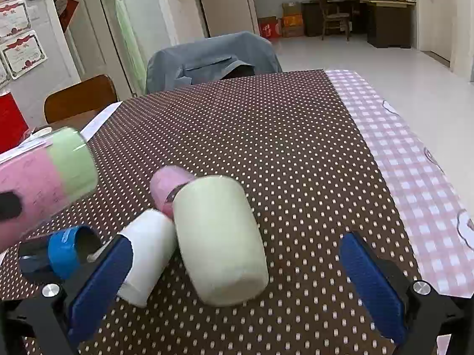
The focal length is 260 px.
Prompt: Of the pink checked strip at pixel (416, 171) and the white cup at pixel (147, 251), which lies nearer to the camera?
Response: white cup

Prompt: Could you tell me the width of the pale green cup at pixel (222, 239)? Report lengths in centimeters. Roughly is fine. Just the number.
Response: 7

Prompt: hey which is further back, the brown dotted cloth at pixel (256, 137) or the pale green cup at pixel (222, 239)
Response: brown dotted cloth

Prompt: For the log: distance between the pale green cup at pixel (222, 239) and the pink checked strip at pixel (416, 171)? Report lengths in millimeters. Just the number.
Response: 270

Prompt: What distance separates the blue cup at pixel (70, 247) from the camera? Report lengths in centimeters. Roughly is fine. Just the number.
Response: 22

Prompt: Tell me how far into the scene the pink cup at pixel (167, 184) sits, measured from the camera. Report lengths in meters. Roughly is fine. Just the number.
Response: 0.28

